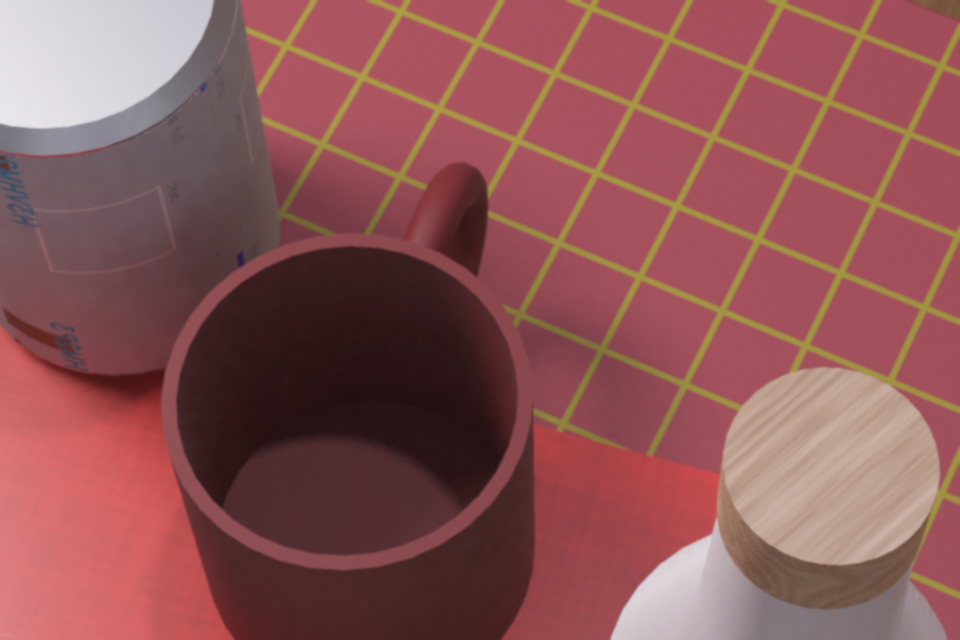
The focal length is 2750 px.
Query: distance from camera to the mug at 360,435?
(A) 1.670 m (B) 1.031 m (C) 0.392 m (D) 0.636 m
Result: (D) 0.636 m
Query: Tell me the distance from the camera to pixel 521,503.
(A) 0.571 m (B) 1.218 m
Result: (A) 0.571 m
Query: Find out if pixel 125,273 is farther than 0.2 m from the camera
(A) Yes (B) No
Result: (A) Yes
Query: Is pixel 157,398 nearer than 0.48 m to the camera or not?
(A) No (B) Yes
Result: (A) No
Query: How far into the scene is pixel 71,367, counting from the camera?
(A) 0.417 m (B) 0.644 m (C) 0.270 m (D) 0.993 m
Result: (B) 0.644 m
Query: Straight-line distance, the mug at 360,435 to pixel 521,503?
(A) 0.075 m (B) 0.159 m
Result: (A) 0.075 m
